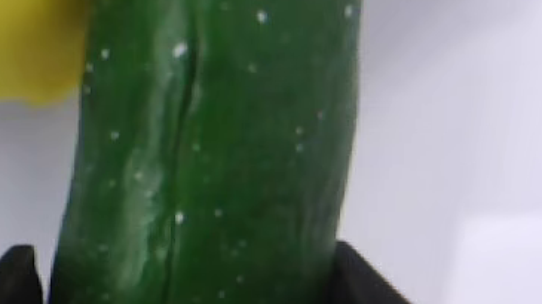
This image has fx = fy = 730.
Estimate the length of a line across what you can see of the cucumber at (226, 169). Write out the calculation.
Physical size ~ 3.8 cm
Opposite edges: (77, 153), (345, 183)
Size in the image = sqrt((345 - 77)**2 + (183 - 153)**2) = 270 px
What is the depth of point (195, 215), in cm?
9.3
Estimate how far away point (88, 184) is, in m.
0.101
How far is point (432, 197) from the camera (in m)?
0.154
